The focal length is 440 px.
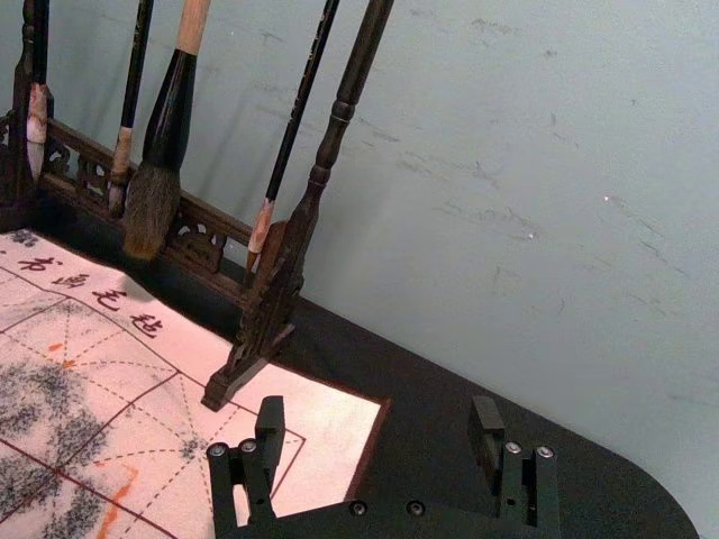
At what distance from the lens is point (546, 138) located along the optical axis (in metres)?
0.34

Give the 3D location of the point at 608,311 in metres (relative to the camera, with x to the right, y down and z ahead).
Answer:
(0.209, 0.035, 0.365)

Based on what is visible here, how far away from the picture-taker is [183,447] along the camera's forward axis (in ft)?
0.83

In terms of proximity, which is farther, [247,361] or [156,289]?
[156,289]

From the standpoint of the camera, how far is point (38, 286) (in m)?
0.33

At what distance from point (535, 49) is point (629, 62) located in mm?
65

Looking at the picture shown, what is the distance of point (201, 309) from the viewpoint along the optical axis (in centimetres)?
36.9

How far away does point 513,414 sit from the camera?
396 mm

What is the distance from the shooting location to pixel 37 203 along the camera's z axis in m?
0.38

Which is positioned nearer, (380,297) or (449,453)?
(449,453)

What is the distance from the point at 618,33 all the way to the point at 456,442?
321 millimetres

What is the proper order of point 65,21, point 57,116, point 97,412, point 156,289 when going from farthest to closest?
point 57,116
point 65,21
point 156,289
point 97,412

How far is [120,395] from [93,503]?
0.219 ft

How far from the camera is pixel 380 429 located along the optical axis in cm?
30.7

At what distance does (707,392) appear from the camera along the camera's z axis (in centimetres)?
36.2

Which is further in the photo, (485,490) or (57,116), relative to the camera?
(57,116)

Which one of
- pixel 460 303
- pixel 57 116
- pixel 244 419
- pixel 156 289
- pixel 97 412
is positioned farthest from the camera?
pixel 57 116

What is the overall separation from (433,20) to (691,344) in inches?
12.98

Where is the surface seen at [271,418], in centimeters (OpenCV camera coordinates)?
(-2.9, 5.0, 15.0)

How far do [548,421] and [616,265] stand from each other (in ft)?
0.51

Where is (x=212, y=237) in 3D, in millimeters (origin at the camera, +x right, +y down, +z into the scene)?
(-102, -23, 314)

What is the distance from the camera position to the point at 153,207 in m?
0.29

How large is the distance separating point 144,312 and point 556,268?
33.2 cm
